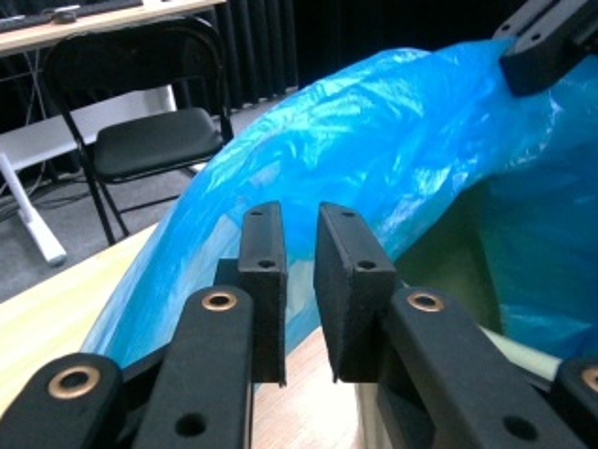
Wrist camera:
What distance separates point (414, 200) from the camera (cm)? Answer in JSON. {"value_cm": 14.3}
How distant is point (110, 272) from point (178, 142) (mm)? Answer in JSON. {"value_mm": 809}
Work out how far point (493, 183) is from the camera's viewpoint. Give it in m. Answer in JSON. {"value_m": 0.201}
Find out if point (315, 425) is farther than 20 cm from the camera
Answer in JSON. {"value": true}
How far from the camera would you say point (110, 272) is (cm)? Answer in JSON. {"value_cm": 44.3}
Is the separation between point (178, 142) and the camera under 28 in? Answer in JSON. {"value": false}
